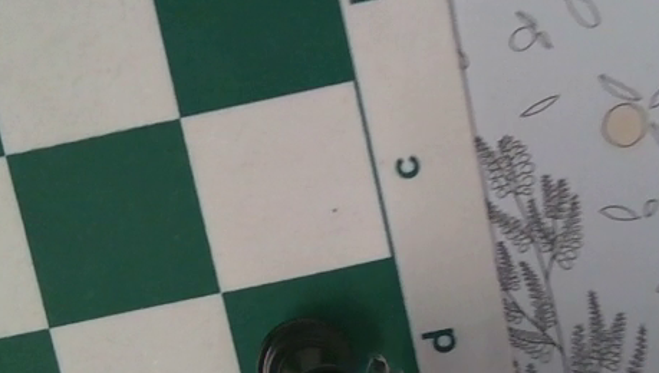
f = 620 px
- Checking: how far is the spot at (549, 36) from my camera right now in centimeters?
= 12.8
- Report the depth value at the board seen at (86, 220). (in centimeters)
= 12.8
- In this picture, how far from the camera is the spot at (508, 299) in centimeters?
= 13.0
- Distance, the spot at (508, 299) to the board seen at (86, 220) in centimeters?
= 9.0
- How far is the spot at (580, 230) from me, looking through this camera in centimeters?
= 13.0
